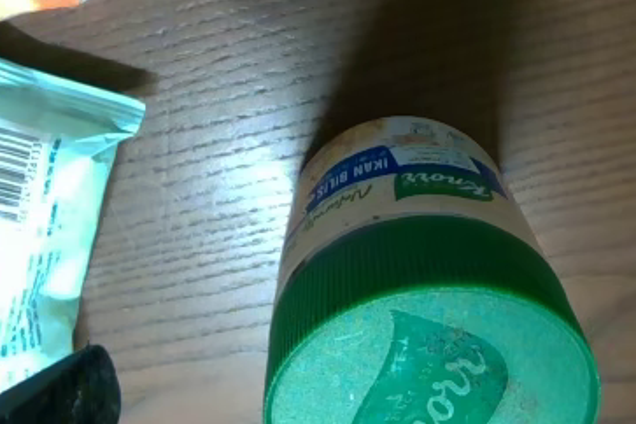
Turning the photo 90 degrees so its left edge becomes the bottom, would the barcode be below or above the gripper?
A) below
B) above
A
Turn this photo upside down. Is the barcode then to the left or right of the gripper?
A) left
B) right
B
